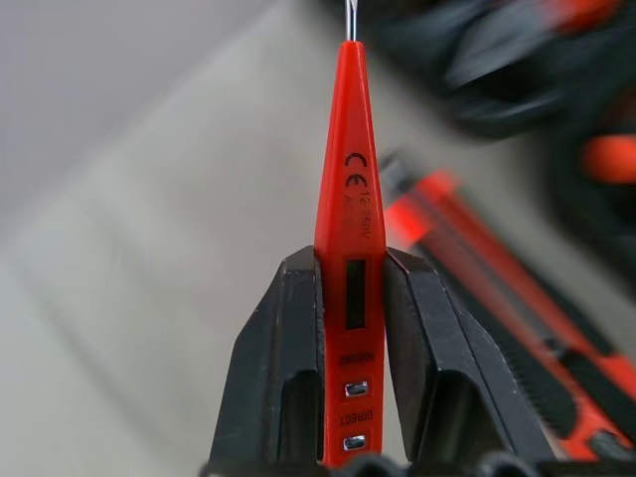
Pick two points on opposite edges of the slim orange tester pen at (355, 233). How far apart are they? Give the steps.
Physical size ≈ 1.5 cm
Opposite edges: (315, 233), (384, 233)
Size in pixels = 384 − 315 = 69 px
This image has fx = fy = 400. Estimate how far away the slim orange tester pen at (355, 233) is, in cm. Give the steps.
Distance = focal length × physical size ÷ size in pixels = 400 × 1.5 ÷ 69 = 8.7 cm
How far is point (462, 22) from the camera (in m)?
0.15
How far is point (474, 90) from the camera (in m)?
0.15
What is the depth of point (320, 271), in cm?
8.8
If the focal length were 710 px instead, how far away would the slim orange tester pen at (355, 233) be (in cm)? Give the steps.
Distance = focal length × physical size ÷ size in pixels = 710 × 1.5 ÷ 69 = 15.4 cm
